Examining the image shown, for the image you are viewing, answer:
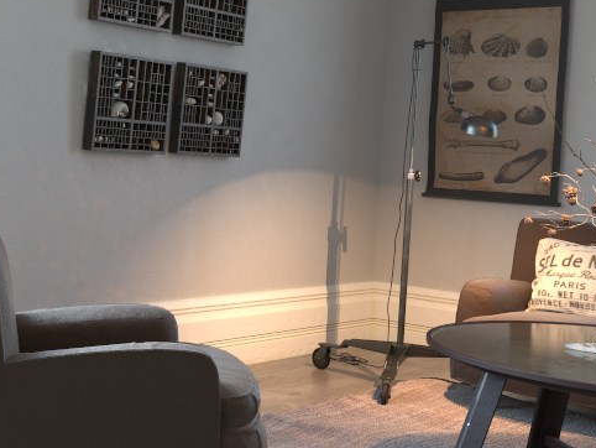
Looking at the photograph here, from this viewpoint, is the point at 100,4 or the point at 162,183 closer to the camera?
the point at 100,4

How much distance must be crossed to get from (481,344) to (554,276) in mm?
1599

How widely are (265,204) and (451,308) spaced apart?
1.33 m

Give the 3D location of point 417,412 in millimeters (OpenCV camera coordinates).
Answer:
(482, 772, 4639)

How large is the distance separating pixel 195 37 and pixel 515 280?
1870mm

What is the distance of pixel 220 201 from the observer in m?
5.31

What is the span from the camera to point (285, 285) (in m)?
5.82

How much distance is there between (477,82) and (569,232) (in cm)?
120

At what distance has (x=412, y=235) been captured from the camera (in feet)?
21.1

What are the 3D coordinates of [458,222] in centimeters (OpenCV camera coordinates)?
(88, -1, 626)

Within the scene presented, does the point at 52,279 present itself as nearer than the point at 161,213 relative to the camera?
Yes

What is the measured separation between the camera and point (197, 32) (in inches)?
197

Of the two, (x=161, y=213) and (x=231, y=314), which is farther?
(x=231, y=314)

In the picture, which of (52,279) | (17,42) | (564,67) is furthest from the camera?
(564,67)

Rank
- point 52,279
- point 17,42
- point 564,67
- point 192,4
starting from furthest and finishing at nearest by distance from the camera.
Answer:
1. point 564,67
2. point 192,4
3. point 52,279
4. point 17,42

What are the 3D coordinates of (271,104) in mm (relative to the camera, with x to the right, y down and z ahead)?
(-136, -608, 5586)

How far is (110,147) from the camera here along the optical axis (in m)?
4.59

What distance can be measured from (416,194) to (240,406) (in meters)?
3.74

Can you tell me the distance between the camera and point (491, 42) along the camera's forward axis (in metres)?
6.08

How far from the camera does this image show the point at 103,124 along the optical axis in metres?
4.53

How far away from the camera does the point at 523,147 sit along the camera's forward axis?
19.7 feet

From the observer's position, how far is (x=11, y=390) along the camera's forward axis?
263 cm

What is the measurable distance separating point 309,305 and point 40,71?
2276mm
